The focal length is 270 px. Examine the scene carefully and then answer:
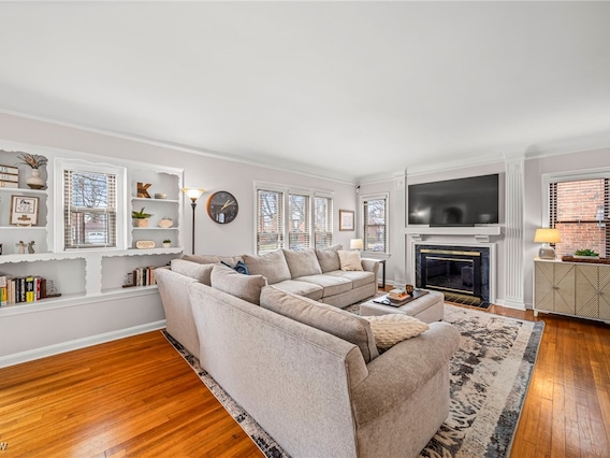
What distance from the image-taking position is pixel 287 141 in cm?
391

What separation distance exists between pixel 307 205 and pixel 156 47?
13.6 feet

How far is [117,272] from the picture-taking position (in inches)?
131

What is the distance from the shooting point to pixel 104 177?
3.19 meters

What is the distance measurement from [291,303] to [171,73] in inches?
80.8

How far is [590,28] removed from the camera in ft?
6.02

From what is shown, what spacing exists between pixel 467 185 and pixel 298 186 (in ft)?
10.2

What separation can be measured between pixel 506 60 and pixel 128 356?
4.30 metres

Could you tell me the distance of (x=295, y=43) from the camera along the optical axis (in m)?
1.85

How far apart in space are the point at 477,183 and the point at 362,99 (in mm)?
3411

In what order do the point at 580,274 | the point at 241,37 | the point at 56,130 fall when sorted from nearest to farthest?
the point at 241,37 < the point at 56,130 < the point at 580,274

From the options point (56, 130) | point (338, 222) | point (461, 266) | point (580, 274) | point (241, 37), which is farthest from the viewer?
point (338, 222)

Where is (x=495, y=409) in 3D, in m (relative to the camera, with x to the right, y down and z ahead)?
(1.38, 1.31, 2.05)

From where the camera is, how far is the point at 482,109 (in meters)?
2.98

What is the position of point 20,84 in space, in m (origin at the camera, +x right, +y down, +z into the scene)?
(-2.44, -1.24, 2.20)

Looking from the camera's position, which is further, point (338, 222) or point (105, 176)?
point (338, 222)

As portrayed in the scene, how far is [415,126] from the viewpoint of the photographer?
3.44m

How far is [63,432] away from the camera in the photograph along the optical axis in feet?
5.64

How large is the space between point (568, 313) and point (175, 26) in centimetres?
551

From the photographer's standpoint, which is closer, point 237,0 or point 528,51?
point 237,0

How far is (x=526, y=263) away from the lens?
455 cm

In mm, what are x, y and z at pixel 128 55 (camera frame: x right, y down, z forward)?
(-1283, -1256, 1898)

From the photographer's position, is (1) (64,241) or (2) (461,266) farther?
(2) (461,266)
